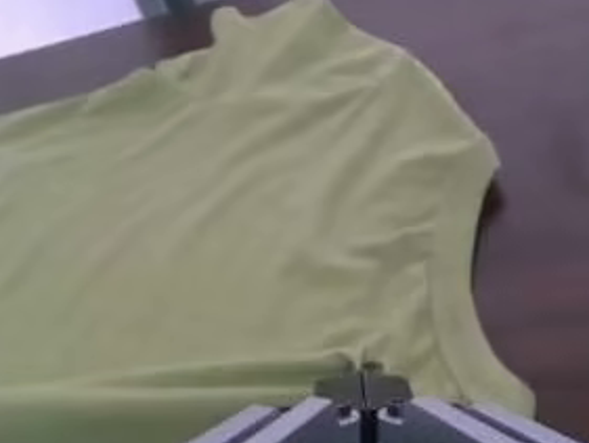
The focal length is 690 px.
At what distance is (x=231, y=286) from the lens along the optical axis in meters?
0.360

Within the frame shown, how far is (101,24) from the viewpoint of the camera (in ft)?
2.825

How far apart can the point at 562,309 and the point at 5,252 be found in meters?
0.340

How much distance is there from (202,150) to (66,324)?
0.476ft

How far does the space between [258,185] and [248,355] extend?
12.4 centimetres

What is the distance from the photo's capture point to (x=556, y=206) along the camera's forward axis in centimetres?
33.3

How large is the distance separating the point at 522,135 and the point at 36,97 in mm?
431

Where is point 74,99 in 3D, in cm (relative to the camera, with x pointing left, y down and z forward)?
(17.6, -9.7, 56.1)

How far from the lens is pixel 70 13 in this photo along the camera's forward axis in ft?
2.813

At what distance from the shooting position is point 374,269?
33.6 centimetres

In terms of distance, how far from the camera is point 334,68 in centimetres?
48.0

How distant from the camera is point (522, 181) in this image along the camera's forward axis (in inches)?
13.84

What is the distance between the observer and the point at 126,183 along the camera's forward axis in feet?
1.515

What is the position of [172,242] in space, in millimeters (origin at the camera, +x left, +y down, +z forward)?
(69, 12, 401)

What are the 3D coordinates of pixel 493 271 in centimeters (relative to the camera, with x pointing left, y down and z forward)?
(-9.3, 2.3, 31.7)

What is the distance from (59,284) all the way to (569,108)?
1.008 feet

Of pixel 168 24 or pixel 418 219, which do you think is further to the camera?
pixel 168 24

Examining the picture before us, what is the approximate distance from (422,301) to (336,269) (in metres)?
0.050

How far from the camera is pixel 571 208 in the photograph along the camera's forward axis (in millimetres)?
328

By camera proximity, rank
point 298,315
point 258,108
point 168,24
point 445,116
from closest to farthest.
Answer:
point 298,315, point 445,116, point 258,108, point 168,24

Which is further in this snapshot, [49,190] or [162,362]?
[49,190]

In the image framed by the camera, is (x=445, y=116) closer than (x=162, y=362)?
No

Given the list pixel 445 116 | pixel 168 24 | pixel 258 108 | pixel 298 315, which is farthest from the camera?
pixel 168 24
